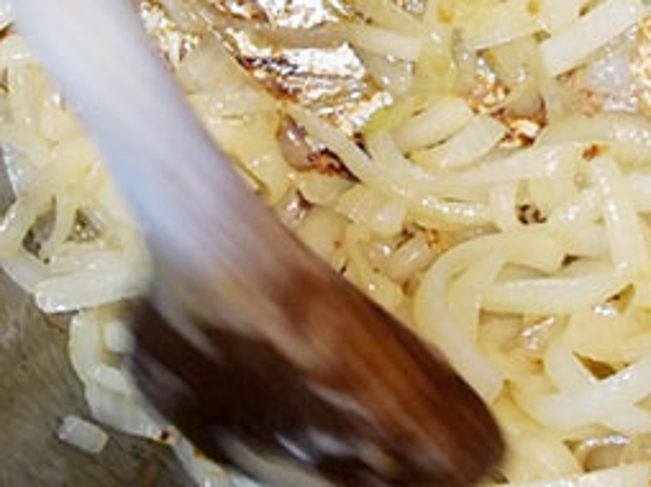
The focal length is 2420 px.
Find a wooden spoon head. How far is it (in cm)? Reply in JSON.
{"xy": [313, 390], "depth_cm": 41.8}
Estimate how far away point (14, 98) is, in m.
0.478
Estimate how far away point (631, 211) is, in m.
0.466
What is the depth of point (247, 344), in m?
0.415
